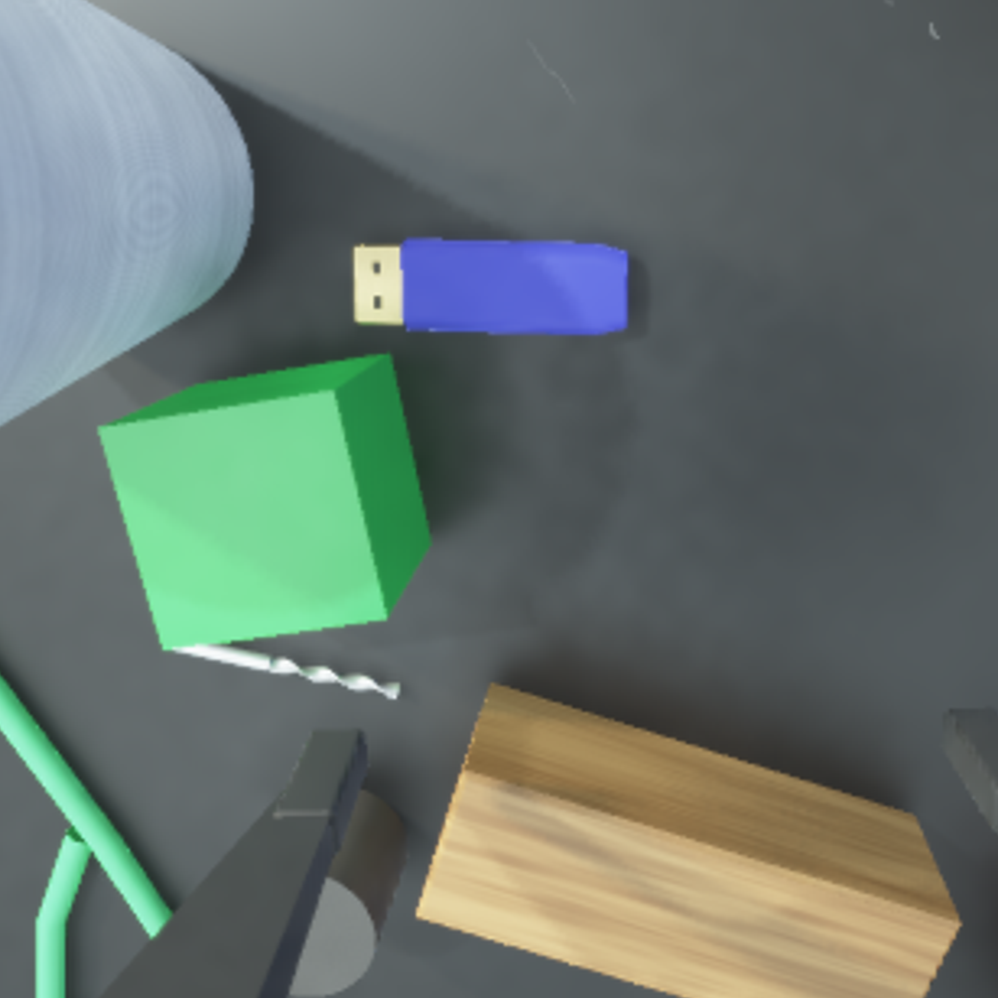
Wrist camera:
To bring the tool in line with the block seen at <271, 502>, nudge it left.
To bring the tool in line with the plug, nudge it left.
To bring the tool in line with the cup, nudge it left.
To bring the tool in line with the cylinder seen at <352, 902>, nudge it left.
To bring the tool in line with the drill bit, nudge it left.
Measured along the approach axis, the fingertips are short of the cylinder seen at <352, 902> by 2 centimetres.
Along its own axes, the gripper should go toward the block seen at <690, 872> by 1 centimetre to the right and 3 centimetres down.
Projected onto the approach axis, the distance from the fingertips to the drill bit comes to 5 centimetres.
